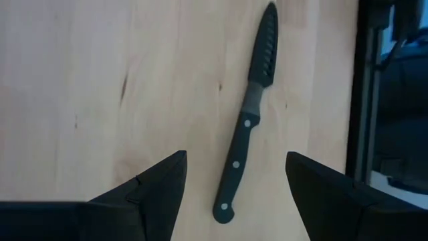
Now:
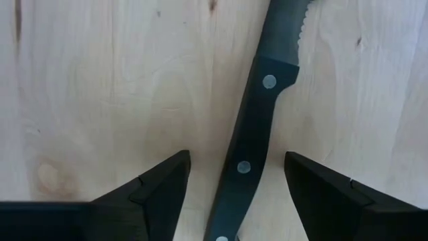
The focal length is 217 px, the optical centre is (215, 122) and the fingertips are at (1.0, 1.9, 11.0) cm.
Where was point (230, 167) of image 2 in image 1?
[227, 165]
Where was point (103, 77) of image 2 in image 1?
[164, 117]
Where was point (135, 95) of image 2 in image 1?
[181, 126]
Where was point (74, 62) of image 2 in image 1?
[150, 109]
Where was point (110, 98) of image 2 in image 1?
[167, 127]
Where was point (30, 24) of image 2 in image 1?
[129, 92]
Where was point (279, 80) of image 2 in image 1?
[252, 123]
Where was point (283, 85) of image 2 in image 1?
[253, 125]
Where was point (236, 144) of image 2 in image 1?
[230, 153]
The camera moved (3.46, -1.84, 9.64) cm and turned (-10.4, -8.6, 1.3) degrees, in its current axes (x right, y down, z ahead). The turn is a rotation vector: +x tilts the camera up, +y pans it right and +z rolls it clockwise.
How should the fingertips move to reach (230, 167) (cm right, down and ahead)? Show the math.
Same point in image 1: (227, 165)
Lens distortion: small
Without the rotation = (227, 165) rotated by (10.4, 8.6, -1.3) degrees = (260, 125)
Disparity in y = 125 − 167 = -42 px
Pixels from centre = 125 − 122 = 3 px
Depth = (focal length × move down − pixels from centre × move ahead) / disparity = (217 × (-1.84) − 3 × 9.64) / (-42) = (-399.28 − 28.92) / (-42) = -428.2 / (-42) = 10.2 cm
Right of the camera = (x − centre x) × depth / focal length = (230 − 215) × 10.2 / 217 = 0.7 cm
Down from the camera = (y − centre y) × depth / focal length = (167 − 122) × 10.2 / 217 = 2.1 cm
From the fingertips = (right, down, depth) − fingertips = (0.7, 2.1, 10.2) − (1.0, 1.9, 11.0) = (-0.3, 0.2, -0.8) cm
Between the fingers? yes
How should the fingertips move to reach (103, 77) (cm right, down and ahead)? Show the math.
Same point in image 1: (164, 117)
Lens distortion: small
Without the rotation = (164, 117) rotated by (10.4, 8.6, -1.3) degrees = (196, 78)
Disparity in x = 196 − 103 = 93 px
Pixels from centre = 196 − 215 = -19 px
Depth = (focal length × move right − pixels from centre × move ahead) / disparity = (217 × 3.46 − (-19) × 9.64) / 93 = (750.82 − (-183.16)) / 93 = 933.98 / 93 = 10.0 cm
Right of the camera = (x − centre x) × depth / focal length = (103 − 215) × 10.0 / 217 = -5.2 cm
Down from the camera = (y − centre y) × depth / focal length = (77 − 122) × 10.0 / 217 = -2.1 cm
From the fingertips = (right, down, depth) − fingertips = (-5.2, -2.1, 10.0) − (1.0, 1.9, 11.0) = (-6.2, -4.0, -1.0) cm
Between the fingers? no
